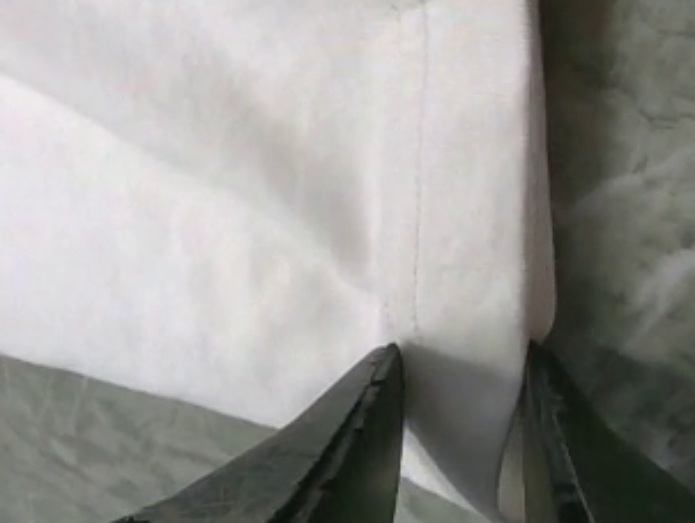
1. In terms of distance from the camera, does point column 571, row 120 exceed point column 330, row 185? Write 1 for yes and 0 for no.
0
2. Which one is closer up, point column 650, row 236 or point column 77, row 498?
point column 650, row 236
3. In the actual world, point column 650, row 236 is how far from point column 330, row 185? (in m) Number only.
0.055
4. Please tell me the depth of point column 569, row 353 as seen from the camera. (in m) Number only.
0.144
5. Checking: how far is point column 431, row 88 from my camera right now? (in m) Number only.
0.137
6. How far does point column 56, row 461 lie from the point of view of this shot? (in m) Number only.
0.255
7. What's the 3D distance point column 431, row 88 to point column 569, row 353? (in m) Number only.
0.048
